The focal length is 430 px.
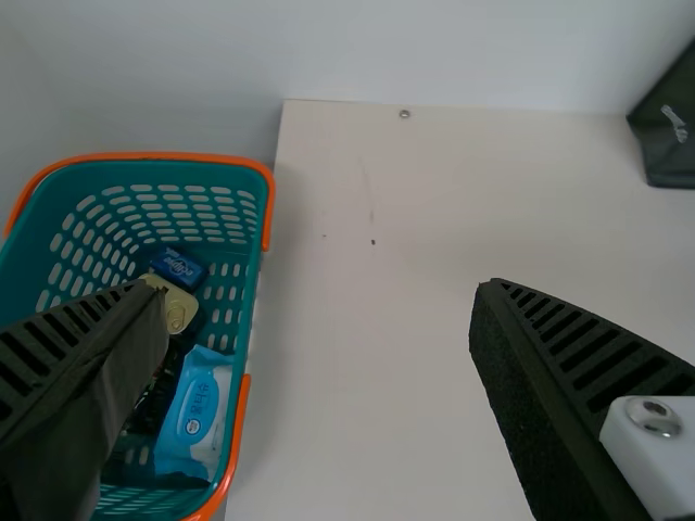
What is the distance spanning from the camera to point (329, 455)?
0.396 meters

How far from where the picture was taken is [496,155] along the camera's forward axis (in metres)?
0.560

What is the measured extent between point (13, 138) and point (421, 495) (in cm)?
64.8

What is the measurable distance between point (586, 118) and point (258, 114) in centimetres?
47.1

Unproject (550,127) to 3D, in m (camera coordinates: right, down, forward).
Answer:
(0.282, -0.176, 0.586)

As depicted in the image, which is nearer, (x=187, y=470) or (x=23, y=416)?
(x=23, y=416)

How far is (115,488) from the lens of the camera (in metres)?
0.469

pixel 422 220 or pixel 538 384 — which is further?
pixel 422 220

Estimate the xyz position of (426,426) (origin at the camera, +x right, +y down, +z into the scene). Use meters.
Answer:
(0.076, 0.167, 0.410)

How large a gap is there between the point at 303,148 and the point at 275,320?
0.236m

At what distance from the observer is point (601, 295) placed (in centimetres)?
47.4

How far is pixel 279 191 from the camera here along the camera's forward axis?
52.7cm

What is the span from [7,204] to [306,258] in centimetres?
42.0

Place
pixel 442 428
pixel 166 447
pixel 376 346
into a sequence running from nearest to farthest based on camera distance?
pixel 442 428 → pixel 376 346 → pixel 166 447

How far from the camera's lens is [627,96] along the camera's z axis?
57.4cm

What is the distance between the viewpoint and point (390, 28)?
500 mm

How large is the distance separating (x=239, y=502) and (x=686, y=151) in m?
0.637

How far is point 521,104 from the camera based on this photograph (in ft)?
1.945

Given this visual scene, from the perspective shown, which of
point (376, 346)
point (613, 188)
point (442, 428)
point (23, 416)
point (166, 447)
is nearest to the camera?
point (23, 416)

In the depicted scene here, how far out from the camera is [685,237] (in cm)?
51.2

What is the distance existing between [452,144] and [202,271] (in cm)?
39.2

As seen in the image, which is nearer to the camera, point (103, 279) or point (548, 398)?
point (548, 398)

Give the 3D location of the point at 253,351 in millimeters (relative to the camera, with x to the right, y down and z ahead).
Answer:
(-97, 101, 438)
